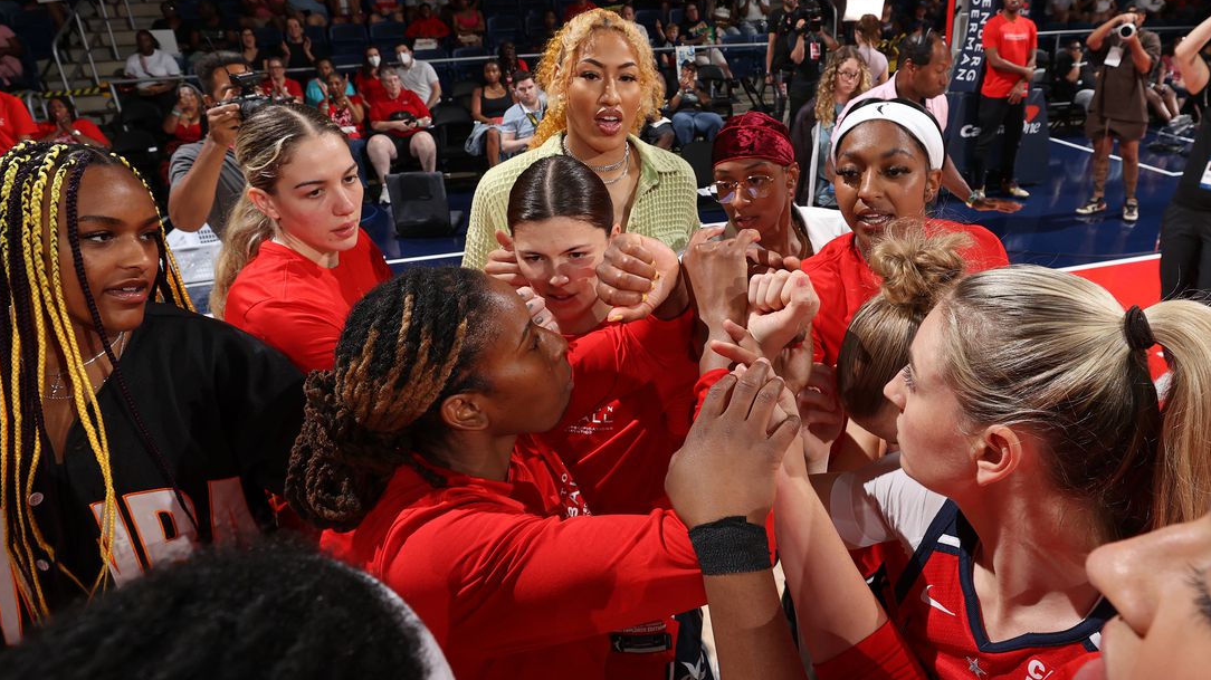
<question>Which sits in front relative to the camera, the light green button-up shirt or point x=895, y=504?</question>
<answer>point x=895, y=504</answer>
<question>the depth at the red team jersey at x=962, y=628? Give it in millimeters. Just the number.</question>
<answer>1064</answer>
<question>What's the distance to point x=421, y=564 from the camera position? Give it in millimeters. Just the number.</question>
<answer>952</answer>
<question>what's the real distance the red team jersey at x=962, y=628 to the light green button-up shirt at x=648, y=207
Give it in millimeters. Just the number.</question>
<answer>1326</answer>
